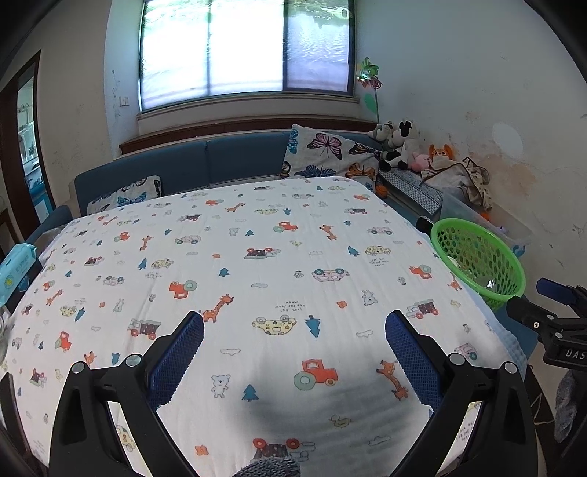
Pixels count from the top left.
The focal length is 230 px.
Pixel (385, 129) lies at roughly 1.3 metres from the camera.
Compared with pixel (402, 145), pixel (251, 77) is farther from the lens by 0.4 metres.
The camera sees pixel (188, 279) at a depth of 0.3 metres.
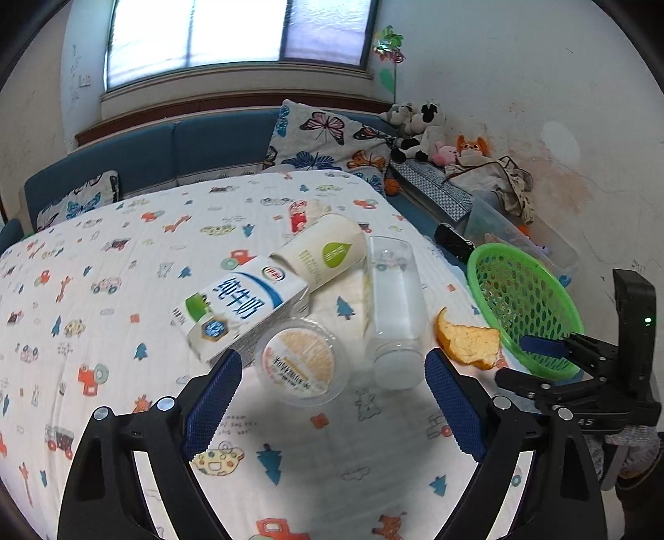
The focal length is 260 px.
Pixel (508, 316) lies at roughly 0.5 metres from the camera.
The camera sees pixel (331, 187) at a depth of 0.5 metres.
